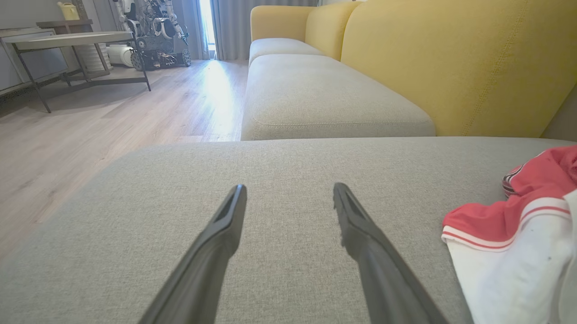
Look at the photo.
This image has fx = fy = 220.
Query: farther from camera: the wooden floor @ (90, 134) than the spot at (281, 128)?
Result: yes
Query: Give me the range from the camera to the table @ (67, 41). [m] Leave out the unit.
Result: 1.39
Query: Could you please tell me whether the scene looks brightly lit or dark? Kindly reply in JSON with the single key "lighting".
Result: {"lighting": "bright"}
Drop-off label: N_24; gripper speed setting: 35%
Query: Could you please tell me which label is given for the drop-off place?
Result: The drop-off label is N_24.
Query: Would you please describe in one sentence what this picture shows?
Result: The picture shows a gripper's two dark fingers over a grey upholstered seat, with a red and white cloth item on the right, a yellow-backed sofa behind, and a room with a wooden floor, a table and curtains in the background.
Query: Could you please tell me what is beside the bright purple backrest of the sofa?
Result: The sofa's backrest is actually yellow, not purple, and it rises beside light grey seat cushions.
